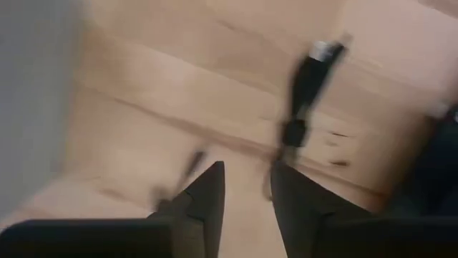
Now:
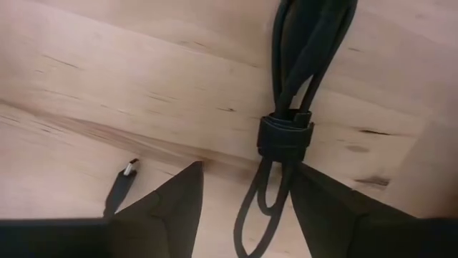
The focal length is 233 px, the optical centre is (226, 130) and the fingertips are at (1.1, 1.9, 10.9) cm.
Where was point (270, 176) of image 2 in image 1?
[283, 157]
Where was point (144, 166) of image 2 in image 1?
[210, 148]
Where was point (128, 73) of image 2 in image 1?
[209, 95]
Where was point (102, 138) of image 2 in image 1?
[188, 130]
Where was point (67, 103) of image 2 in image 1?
[169, 108]
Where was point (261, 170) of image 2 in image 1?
[281, 153]
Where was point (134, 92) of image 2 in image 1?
[211, 105]
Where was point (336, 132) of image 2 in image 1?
[320, 133]
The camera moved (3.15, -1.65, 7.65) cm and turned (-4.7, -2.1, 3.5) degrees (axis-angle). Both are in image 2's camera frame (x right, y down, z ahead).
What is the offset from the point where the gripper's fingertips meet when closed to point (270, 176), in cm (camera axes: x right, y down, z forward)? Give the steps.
Same point in image 1: (283, 157)
Lens distortion: small
Without the rotation = (283, 157) rotated by (4.7, 2.1, -3.5) degrees = (293, 134)
Parallax in y = 134 - 176 = -42 px
Pixels from centre = 134 - 130 = 4 px
Depth = (focal length * move down - pixels from centre * move ahead) / parallax = (233 * (-1.65) - 4 * 7.65) / (-42) = (-384.45 - 30.6) / (-42) = -415.05 / (-42) = 9.9 cm
Right of the camera = (x - centre x) * depth / focal length = (270 - 226) * 9.9 / 233 = 1.9 cm
Down from the camera = (y - centre y) * depth / focal length = (176 - 130) * 9.9 / 233 = 2.0 cm
Offset = (right, down, depth) - fingertips = (1.9, 2.0, 9.9) - (1.1, 1.9, 10.9) = (0.8, 0.1, -1.0) cm
Between the fingers? yes
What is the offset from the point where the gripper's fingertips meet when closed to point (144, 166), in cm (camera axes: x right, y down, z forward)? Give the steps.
Same point in image 1: (210, 148)
Lens distortion: small
Without the rotation = (210, 148) rotated by (4.7, 2.1, -3.5) degrees = (219, 130)
Parallax in x = 219 - 144 = 75 px
Pixels from centre = 219 - 226 = -7 px
Depth = (focal length * move right - pixels from centre * move ahead) / parallax = (233 * 3.15 - (-7) * 7.65) / 75 = (733.95 - (-53.55)) / 75 = 787.5 / 75 = 10.5 cm
Right of the camera = (x - centre x) * depth / focal length = (144 - 226) * 10.5 / 233 = -3.7 cm
Down from the camera = (y - centre y) * depth / focal length = (166 - 130) * 10.5 / 233 = 1.6 cm
Offset = (right, down, depth) - fingertips = (-3.7, 1.6, 10.5) - (1.1, 1.9, 10.9) = (-4.8, -0.3, -0.4) cm
Between the fingers? maybe
